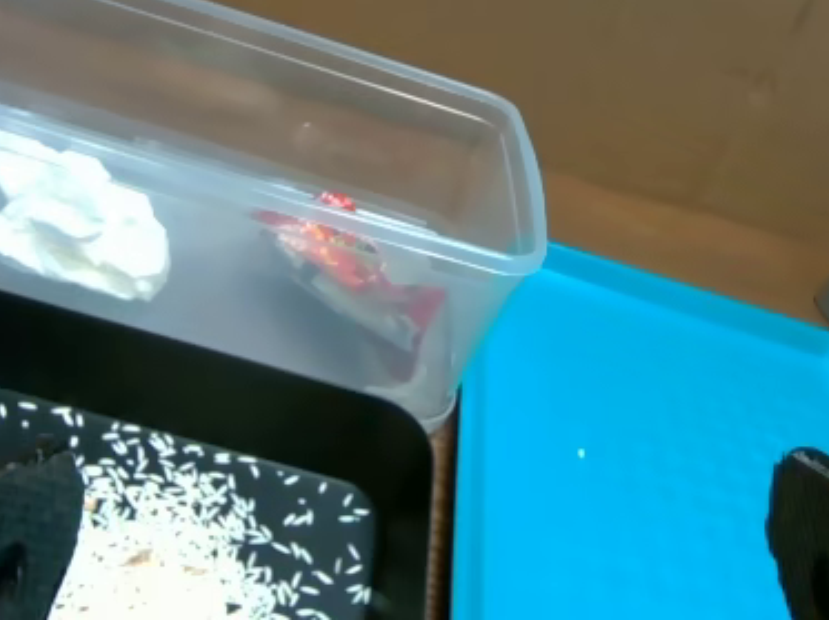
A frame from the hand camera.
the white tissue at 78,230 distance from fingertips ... 22.7 cm.
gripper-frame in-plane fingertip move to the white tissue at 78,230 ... Left by 13.4 cm, down by 5.2 cm.
